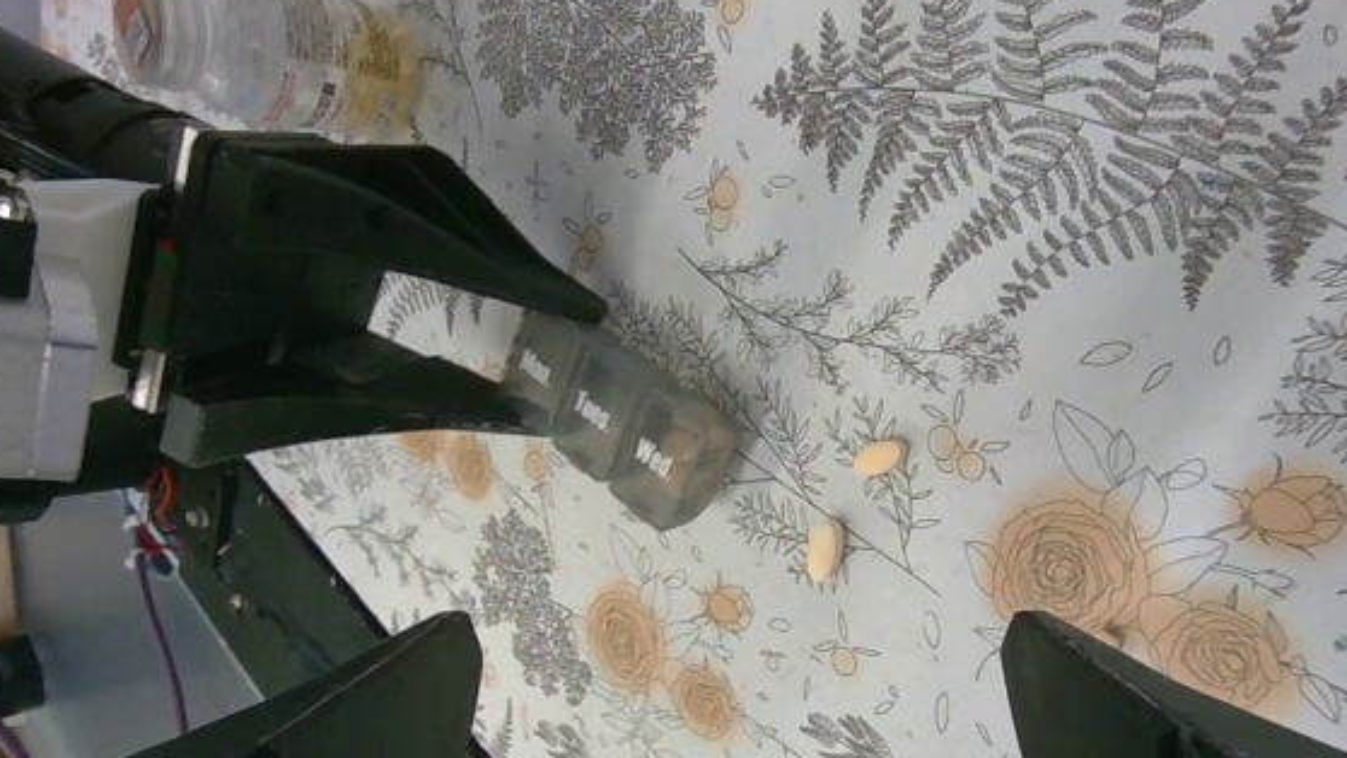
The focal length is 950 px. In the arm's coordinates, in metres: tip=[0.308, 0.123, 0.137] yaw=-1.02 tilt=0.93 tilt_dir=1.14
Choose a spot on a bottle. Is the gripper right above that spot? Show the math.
Bottle: at (283, 54)
Going straight down, the gripper lands at: (1031, 532)
Gap right in the image ≈ -0.255 m
Gap up in the image ≈ 0.159 m
Image right, in the arm's axes = (cos(yaw), sin(yaw)) = (cos(-1.02), sin(-1.02)) = (0.523, -0.852)
Image up, in the arm's axes = (-sin(yaw), cos(yaw)) = (0.852, 0.523)
Move = gap right · image right + gap up · image up = -0.255 · (0.523, -0.852) + 0.159 · (0.852, 0.523) = (0.002, 0.300) m
Goal = tip + move = (0.308, 0.123) + (0.002, 0.300) = (0.310, 0.423) m
Length of the move = √(0.002² + 0.300²) = 0.300 m
Lined up (within 0.02 m)? 0.300 ≥ 0.02, so no
